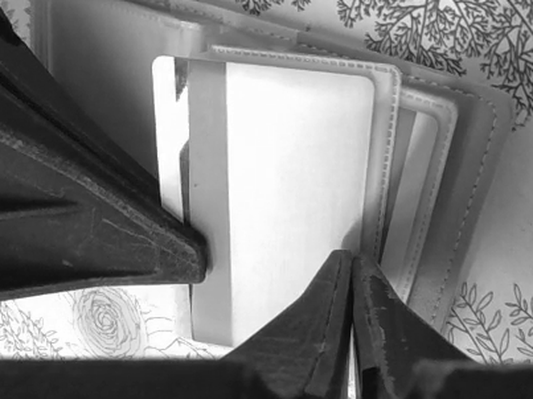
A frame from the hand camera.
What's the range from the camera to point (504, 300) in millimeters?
139

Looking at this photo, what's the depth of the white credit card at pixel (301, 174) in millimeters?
146

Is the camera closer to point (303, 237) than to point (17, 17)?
yes

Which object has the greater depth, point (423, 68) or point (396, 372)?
point (423, 68)

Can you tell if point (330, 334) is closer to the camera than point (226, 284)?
yes

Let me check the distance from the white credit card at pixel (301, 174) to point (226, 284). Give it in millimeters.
43

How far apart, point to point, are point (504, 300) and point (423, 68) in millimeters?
62

